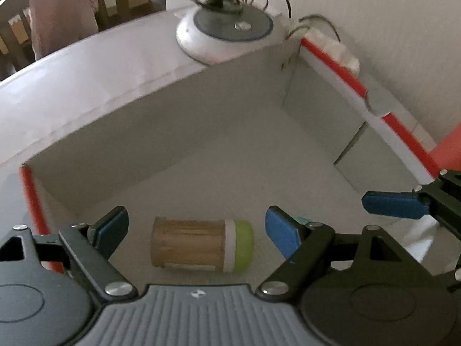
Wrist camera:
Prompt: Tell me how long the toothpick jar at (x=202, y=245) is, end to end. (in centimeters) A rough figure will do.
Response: 8cm

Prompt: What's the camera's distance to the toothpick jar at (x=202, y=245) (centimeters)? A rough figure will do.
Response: 19cm

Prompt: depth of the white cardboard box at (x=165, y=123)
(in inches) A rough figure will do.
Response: 8in

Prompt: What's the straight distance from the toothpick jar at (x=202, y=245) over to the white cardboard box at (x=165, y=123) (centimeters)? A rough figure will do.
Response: 10cm

